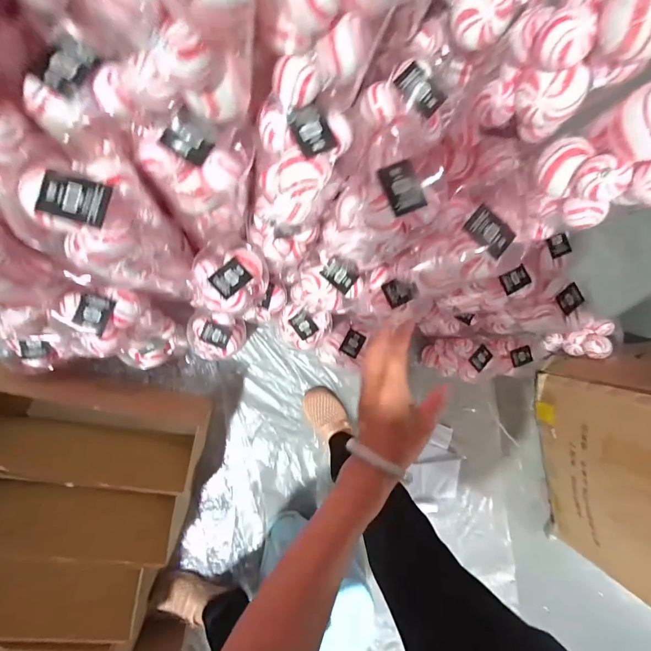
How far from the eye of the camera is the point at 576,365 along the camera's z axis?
1105 millimetres

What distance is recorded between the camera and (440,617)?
48.1cm

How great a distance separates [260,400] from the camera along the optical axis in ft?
3.370

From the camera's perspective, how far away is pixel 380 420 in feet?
1.104

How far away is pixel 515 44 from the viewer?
0.384 meters

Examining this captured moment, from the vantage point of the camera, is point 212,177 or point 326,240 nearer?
point 212,177

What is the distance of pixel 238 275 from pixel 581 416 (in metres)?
1.050

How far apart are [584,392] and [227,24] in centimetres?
120.0

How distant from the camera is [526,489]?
1.240 m

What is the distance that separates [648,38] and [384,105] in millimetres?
252

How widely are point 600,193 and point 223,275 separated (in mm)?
523

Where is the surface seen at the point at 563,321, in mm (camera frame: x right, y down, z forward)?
(498, -9, 736)

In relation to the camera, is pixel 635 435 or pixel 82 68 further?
pixel 635 435

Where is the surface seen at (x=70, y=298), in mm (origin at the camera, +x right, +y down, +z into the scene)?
(-412, -43, 568)

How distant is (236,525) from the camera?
39.56 inches

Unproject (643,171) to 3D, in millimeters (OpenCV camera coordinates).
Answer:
(330, -160, 365)

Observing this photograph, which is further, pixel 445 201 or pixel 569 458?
pixel 569 458

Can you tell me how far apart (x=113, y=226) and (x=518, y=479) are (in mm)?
1420

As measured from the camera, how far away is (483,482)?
3.868ft

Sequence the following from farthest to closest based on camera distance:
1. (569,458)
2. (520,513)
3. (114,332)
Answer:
(520,513)
(569,458)
(114,332)

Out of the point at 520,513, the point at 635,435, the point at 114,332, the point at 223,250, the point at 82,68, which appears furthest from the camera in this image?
the point at 520,513

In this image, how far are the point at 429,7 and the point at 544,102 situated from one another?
0.641 feet

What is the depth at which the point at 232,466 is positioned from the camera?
998 mm
